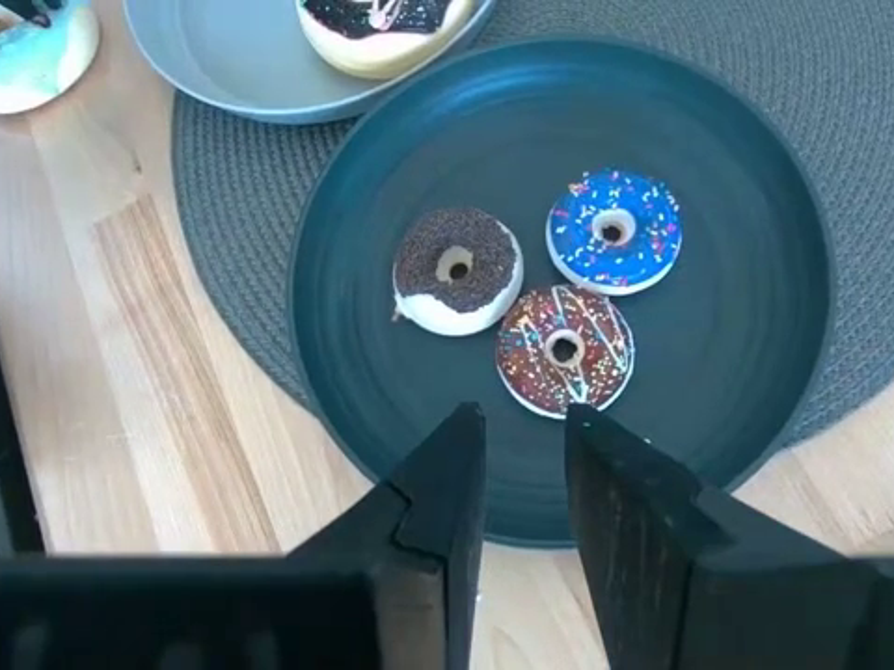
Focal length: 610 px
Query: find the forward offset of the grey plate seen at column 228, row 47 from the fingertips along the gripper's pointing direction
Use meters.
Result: 0.226 meters.
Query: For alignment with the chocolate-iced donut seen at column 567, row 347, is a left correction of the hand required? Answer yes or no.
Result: No.
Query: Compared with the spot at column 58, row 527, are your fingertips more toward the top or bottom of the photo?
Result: Top.
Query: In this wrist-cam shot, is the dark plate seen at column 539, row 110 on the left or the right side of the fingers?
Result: Right.
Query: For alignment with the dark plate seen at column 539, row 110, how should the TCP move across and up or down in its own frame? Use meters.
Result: Right: 0.014 meters, up: 0.055 meters.
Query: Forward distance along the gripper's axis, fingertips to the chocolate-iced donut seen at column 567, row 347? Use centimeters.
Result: 10.5 centimeters.
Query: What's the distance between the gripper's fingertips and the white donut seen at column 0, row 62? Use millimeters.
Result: 337 millimeters.
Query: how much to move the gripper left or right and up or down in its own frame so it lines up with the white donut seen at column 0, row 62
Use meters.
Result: Left: 0.242 meters, up: 0.078 meters.
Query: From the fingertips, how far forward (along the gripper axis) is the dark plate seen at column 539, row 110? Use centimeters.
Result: 17.0 centimeters.
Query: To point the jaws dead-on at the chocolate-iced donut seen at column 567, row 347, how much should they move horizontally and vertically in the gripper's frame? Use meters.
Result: Right: 0.021 meters, down: 0.024 meters.
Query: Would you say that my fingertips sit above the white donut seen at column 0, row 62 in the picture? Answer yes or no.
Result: No.
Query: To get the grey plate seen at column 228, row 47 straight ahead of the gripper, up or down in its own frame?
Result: Up.
